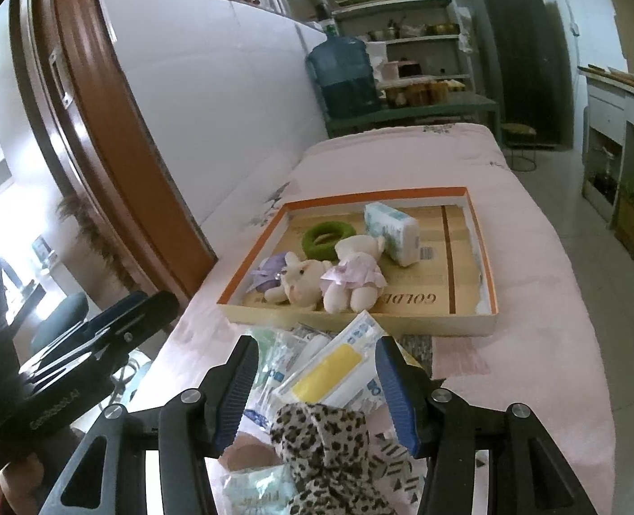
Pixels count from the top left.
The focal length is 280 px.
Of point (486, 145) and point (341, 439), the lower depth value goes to point (341, 439).
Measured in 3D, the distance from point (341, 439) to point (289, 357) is 9.3 centimetres.
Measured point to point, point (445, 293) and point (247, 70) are 69.1 centimetres apart.
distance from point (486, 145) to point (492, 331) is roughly 53.2 centimetres
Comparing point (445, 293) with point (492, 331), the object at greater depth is point (445, 293).
